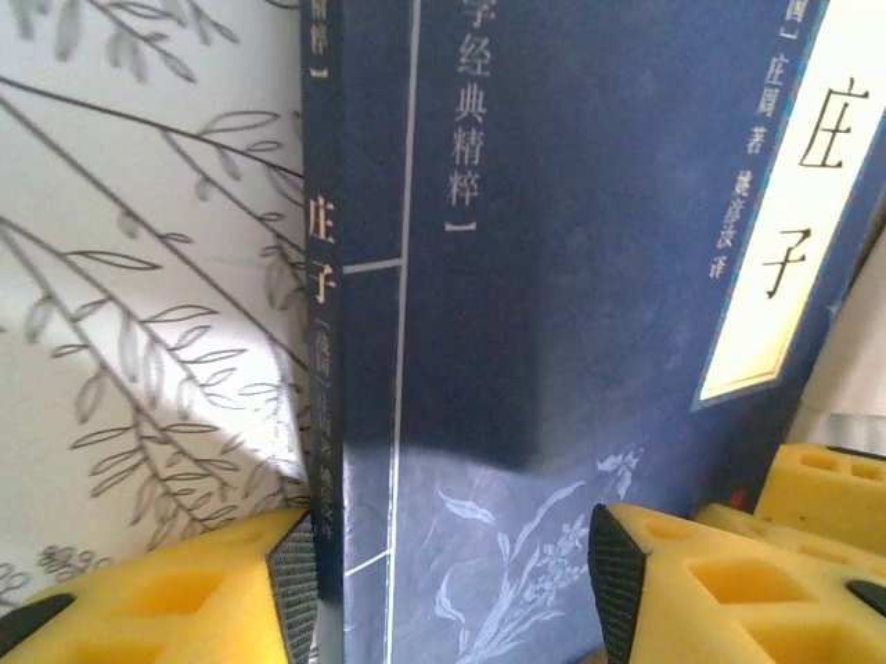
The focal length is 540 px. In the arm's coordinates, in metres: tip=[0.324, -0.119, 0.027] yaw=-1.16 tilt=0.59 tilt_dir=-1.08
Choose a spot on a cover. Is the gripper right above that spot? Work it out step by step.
Cover: pixel (583, 278)
Where the gripper would land: (455, 527)
Offset right in the picture ≈ 0.024 m
Offset up in the picture ≈ 0.042 m
Picture right, in the arm's axes = (cos(yaw), sin(yaw)) = (cos(-1.16), sin(-1.16)) = (0.399, -0.917)
Picture up, in the arm's axes = (-sin(yaw), cos(yaw)) = (0.917, 0.399)
Move = offset right · picture right + offset up · picture up = 0.024 · (0.399, -0.917) + 0.042 · (0.917, 0.399) = (0.048, -0.005) m
New position = tip + move = (0.324, -0.119) + (0.048, -0.005) = (0.372, -0.124) m
Distance to move = √(0.048² + (-0.005)²) = 0.048 m
Lined up (within 0.02 m)? 0.048 ≥ 0.02, so no
